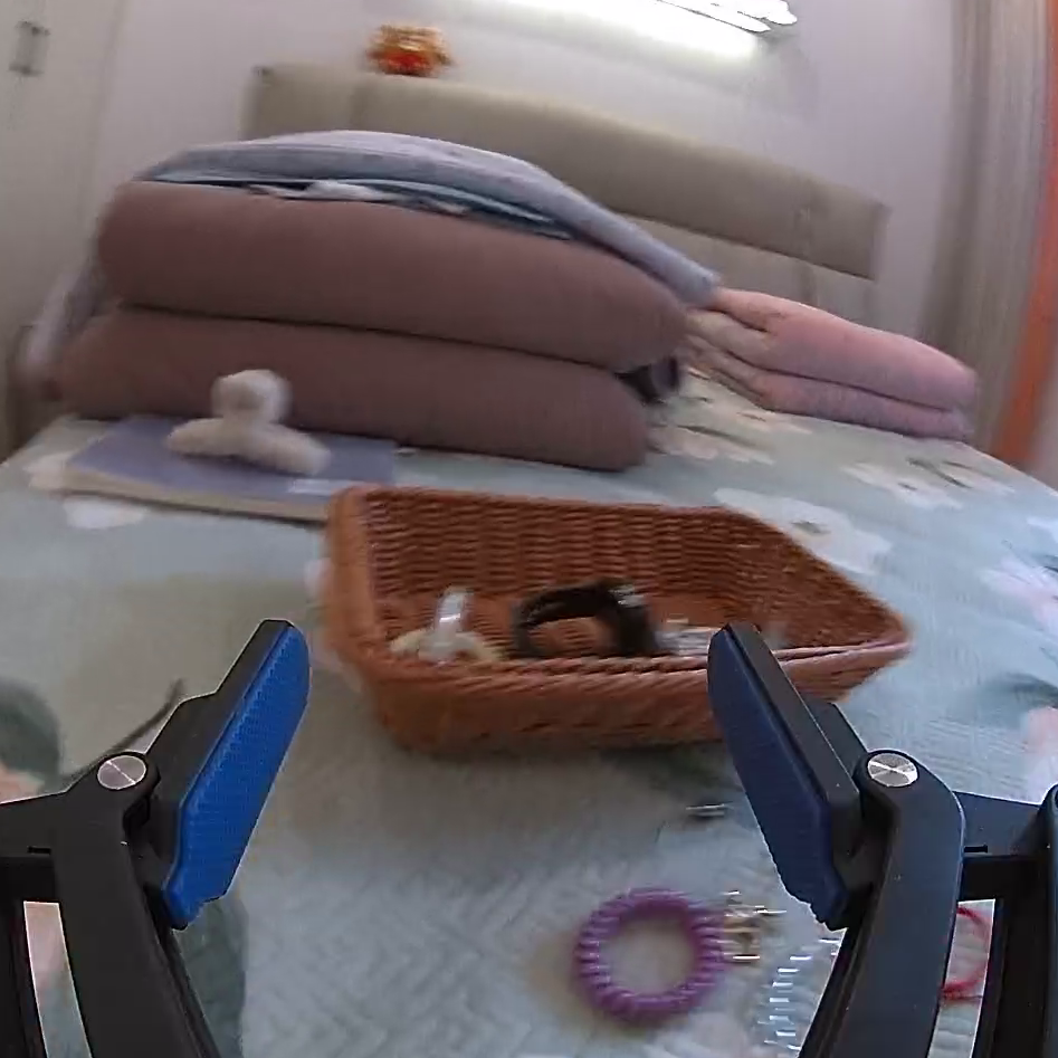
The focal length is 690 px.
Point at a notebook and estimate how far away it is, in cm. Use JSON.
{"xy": [215, 473], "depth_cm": 49.8}
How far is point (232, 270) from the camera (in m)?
0.59
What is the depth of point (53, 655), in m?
0.27
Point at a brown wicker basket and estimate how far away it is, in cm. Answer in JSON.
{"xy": [839, 610], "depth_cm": 35.7}
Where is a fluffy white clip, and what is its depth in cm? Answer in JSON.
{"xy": [247, 427], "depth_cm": 51.3}
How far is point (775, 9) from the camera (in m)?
1.71
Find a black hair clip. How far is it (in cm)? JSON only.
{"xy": [582, 603], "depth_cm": 33.3}
